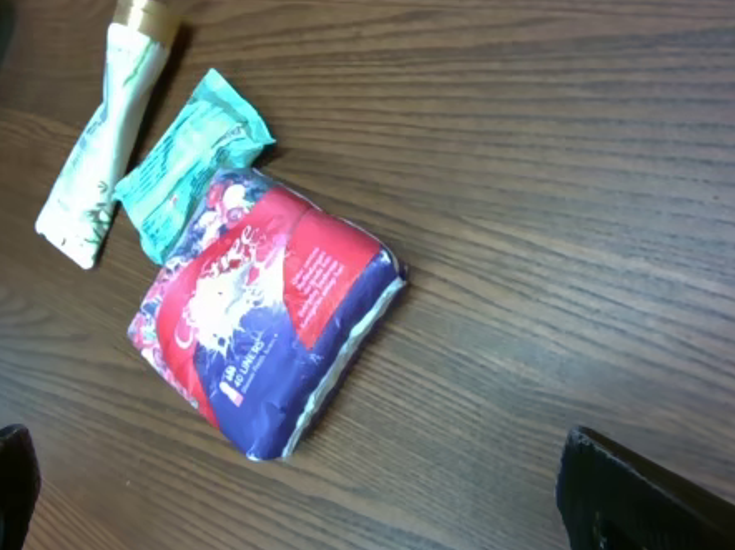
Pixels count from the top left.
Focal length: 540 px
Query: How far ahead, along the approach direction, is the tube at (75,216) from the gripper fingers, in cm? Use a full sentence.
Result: In the pointing direction, the distance still to close between the jaws and the tube at (75,216) is 32.9 cm.
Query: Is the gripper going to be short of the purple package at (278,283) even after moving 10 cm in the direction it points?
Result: yes
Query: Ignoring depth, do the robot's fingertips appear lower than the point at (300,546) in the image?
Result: No.
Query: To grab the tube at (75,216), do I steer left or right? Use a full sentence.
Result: To bring the tool in line with the tube at (75,216), nudge it left.
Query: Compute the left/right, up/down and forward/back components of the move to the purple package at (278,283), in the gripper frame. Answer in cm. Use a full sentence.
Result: Go 1.0 cm to the left, 5.9 cm down and 18.1 cm forward.
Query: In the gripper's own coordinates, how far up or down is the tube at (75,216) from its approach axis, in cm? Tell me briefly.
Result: Shift 7.6 cm down.
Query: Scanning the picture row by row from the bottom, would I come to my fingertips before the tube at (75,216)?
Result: Yes.
